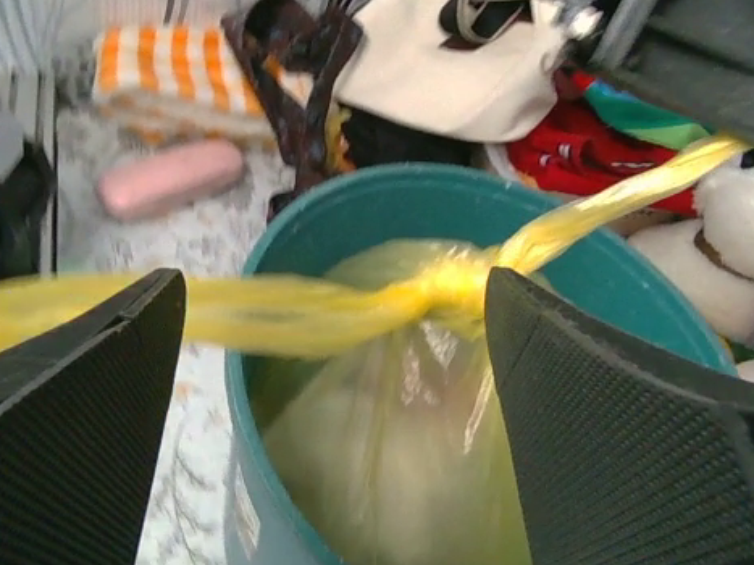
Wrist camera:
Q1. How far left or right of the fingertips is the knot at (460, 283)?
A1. 50mm right

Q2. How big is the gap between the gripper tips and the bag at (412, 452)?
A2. 125mm

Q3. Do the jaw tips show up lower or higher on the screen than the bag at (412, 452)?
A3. higher

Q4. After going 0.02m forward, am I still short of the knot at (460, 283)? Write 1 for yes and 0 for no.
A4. 1

